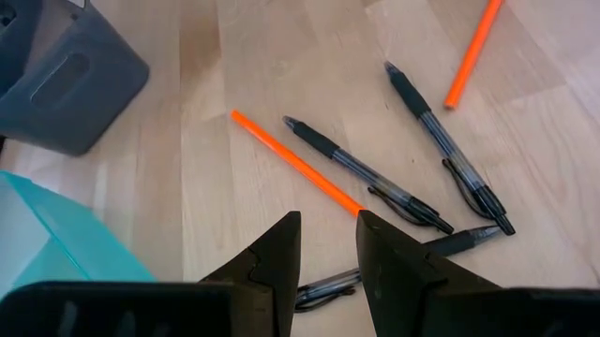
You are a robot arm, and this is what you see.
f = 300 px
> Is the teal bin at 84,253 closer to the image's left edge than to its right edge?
yes
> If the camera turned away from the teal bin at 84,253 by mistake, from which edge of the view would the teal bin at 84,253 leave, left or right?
left
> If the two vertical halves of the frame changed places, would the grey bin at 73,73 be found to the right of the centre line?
yes
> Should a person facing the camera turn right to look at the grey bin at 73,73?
yes
